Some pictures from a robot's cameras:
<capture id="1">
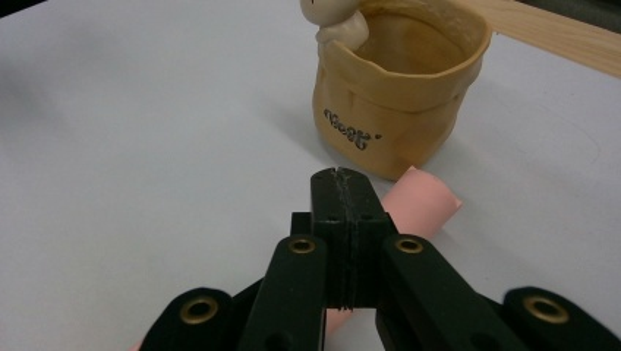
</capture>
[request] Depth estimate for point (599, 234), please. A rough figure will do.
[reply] 6 in.
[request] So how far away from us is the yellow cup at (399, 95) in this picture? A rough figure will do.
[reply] 5 in.
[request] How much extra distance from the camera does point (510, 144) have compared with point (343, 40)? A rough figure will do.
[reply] 2 in.
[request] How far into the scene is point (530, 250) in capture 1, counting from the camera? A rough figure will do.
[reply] 6 in.
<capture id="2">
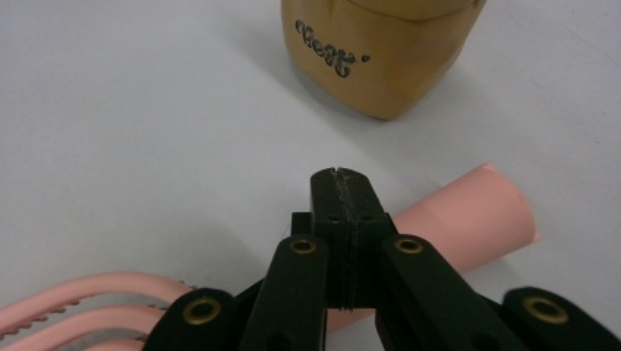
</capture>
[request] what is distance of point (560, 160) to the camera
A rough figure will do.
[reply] 6 in.
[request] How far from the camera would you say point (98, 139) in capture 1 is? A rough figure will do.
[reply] 9 in.
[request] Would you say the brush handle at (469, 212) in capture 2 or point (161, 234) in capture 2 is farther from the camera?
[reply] Point (161, 234) in capture 2.
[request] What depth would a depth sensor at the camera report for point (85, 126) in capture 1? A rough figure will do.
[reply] 9 in.
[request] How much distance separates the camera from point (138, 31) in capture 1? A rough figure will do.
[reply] 12 in.
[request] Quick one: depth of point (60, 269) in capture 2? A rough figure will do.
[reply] 5 in.
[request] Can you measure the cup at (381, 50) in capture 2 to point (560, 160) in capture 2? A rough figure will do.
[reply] 4 in.
